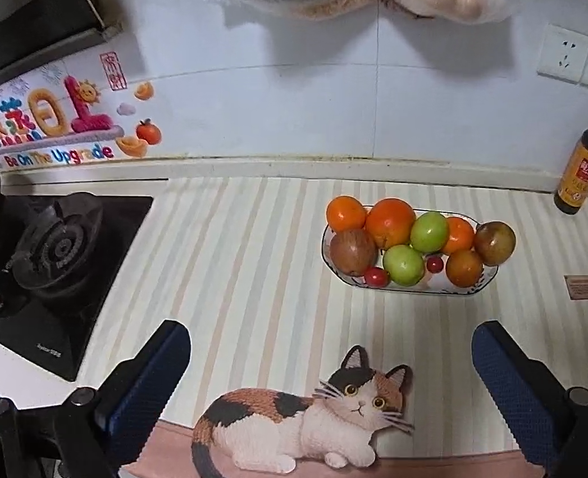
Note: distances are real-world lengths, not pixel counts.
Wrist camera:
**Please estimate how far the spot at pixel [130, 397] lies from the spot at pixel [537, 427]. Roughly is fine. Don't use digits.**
ten centimetres

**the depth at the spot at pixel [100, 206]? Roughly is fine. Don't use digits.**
sixty-one centimetres

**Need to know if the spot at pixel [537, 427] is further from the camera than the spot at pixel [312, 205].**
no

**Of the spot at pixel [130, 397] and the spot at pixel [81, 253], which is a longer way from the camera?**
the spot at pixel [81, 253]

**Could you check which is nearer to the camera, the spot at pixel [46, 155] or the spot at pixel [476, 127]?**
the spot at pixel [476, 127]

